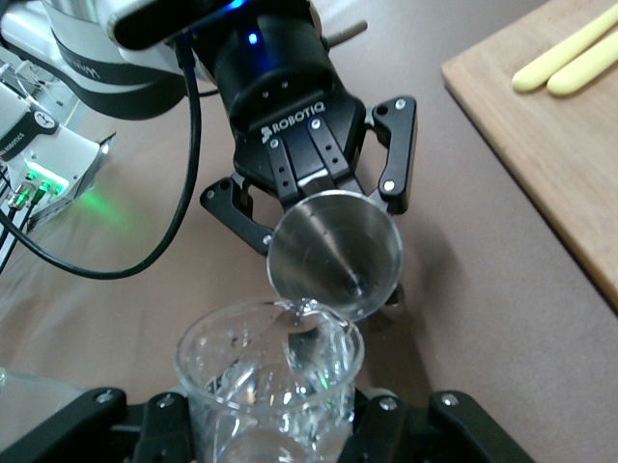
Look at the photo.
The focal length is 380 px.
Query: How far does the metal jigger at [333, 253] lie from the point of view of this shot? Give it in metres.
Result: 0.181 metres.
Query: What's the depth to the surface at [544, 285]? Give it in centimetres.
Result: 21.3 centimetres.
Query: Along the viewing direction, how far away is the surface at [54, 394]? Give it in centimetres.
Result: 35.5 centimetres.
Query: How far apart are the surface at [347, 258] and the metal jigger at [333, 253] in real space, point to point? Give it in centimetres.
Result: 0.7 centimetres.
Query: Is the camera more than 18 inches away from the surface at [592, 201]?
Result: No.
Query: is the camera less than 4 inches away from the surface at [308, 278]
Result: No.
